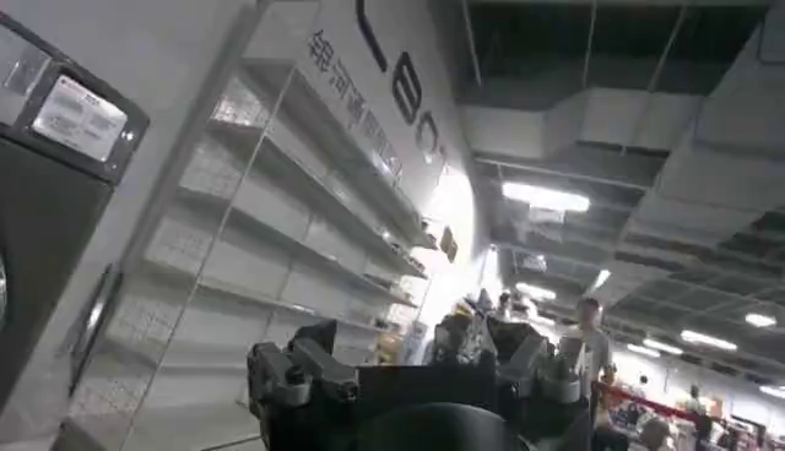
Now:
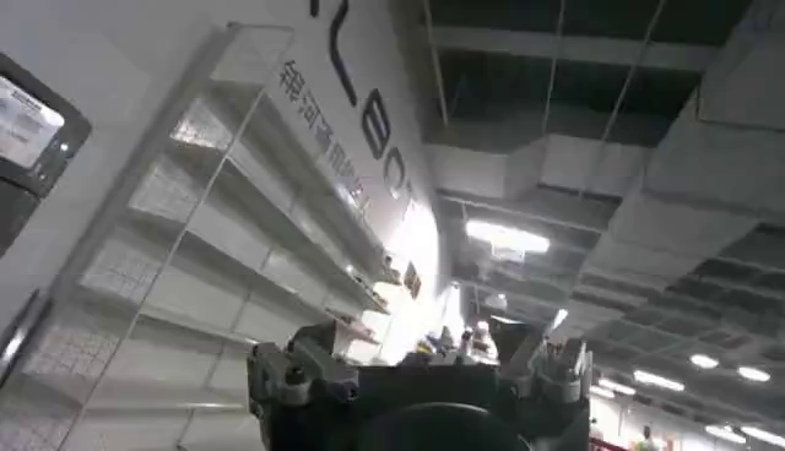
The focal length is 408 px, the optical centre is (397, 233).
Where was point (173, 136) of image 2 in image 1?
[214, 117]
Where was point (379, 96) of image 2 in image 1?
[409, 59]
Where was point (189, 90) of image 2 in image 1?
[226, 70]
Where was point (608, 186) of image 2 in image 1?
[655, 140]
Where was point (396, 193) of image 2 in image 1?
[430, 157]
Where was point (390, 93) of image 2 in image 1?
[420, 55]
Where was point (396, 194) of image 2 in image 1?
[430, 158]
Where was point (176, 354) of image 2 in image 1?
[230, 320]
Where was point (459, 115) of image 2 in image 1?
[492, 74]
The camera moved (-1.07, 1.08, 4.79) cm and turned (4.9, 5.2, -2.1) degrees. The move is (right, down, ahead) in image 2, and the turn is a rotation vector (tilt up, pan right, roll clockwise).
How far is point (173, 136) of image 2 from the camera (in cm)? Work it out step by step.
In image 1: (214, 117)
Lens distortion: small
Corrected for the turn = (214, 117) rotated by (-4.9, -5.2, 2.1) degrees = (176, 142)
Shift in y = 142 - 136 = 6 px, too small to triangulate
Depth by eye: about 172.0 cm
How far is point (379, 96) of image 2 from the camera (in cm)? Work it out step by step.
In image 1: (409, 59)
Lens distortion: small
Corrected for the turn = (409, 59) rotated by (-4.9, -5.2, 2.1) degrees = (378, 99)
Shift in y = 99 - 96 = 3 px, too small to triangulate
Depth by eye: about 363.6 cm
